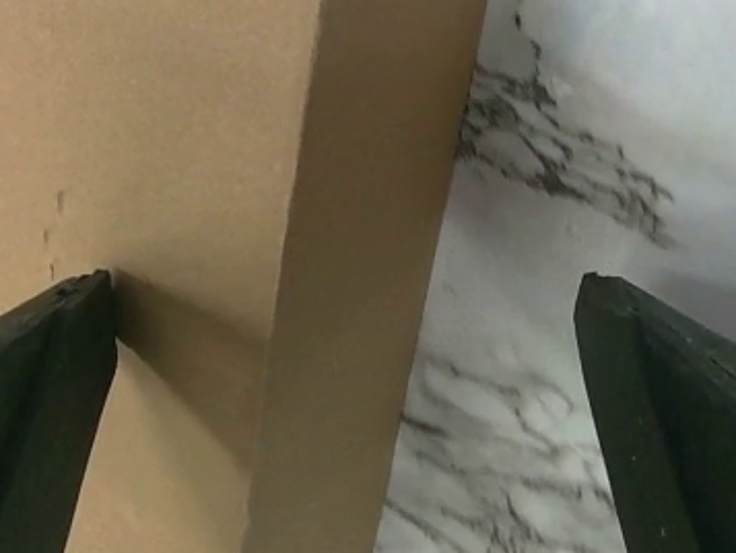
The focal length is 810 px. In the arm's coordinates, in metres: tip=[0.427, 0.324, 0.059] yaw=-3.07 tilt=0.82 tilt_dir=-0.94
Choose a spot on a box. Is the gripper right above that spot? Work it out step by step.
Box: at (42, 44)
Where the gripper would land: (349, 295)
Offset right in the picture ≈ -0.047 m
Offset up in the picture ≈ 0.046 m
Picture right, in the arm's axes = (cos(yaw), sin(yaw)) = (cos(-3.07), sin(-3.07)) = (-0.997, -0.072)
Picture up, in the arm's axes = (-sin(yaw), cos(yaw)) = (0.072, -0.997)
Move = offset right × picture right + offset up × picture up = -0.047 × (-0.997, -0.072) + 0.046 × (0.072, -0.997) = (0.050, -0.042) m
Goal = tip + move = (0.427, 0.324) + (0.050, -0.042) = (0.477, 0.282) m
Length of the move = √(0.050² + (-0.042)²) = 0.065 m
Lined up (within 0.02 m)? 0.065 ≥ 0.02, so no
